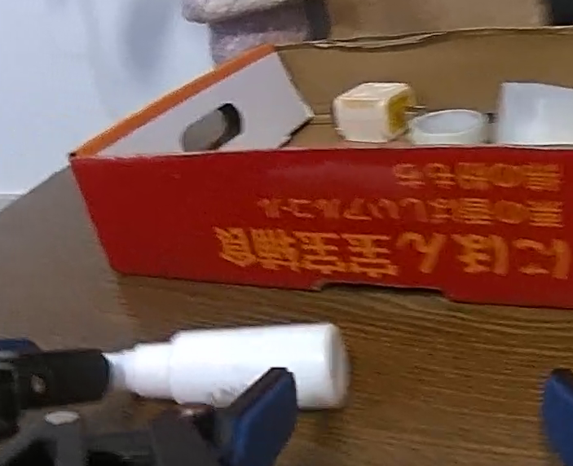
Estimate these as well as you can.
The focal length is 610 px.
Range to pixel <8, 173>? Answer in a sentence.
Answer:
Its depth is about 41.3 inches.
Tell me the distance between the camera and the box @ <437, 228>. Answer in a sentence.
Answer:
It's about 8.7 inches away.
Pixel <461, 135> is how far from the camera? Tell me briefly.
Answer:
Depth: 13.2 inches.
From this vantage point, how far off is pixel <150, 291>? Tell me briefly.
Answer:
12.2 inches from the camera.
Between pixel <336, 393> and pixel <316, 37>, what's closest to the camera? Answer in a sentence.
Answer:
The nearer one is pixel <336, 393>.
Given pixel <395, 204> and pixel <536, 406>, return the one farther from the camera. Answer in a sentence.
Answer:
I'd go with pixel <395, 204>.
